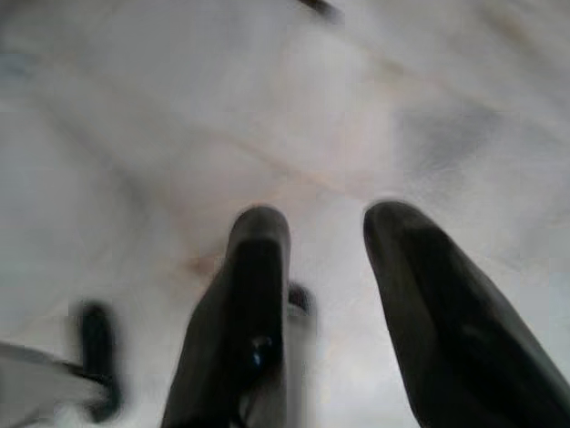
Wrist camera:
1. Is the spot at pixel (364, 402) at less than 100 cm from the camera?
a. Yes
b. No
a
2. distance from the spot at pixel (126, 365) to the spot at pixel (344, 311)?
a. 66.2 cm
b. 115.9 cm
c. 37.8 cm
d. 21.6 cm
c
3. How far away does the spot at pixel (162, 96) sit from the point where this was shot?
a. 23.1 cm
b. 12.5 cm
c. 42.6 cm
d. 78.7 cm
d
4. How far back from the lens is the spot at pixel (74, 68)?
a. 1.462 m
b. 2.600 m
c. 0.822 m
c
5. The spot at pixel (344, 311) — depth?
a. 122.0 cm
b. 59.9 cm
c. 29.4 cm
b
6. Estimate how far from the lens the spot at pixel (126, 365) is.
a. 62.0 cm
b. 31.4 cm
a
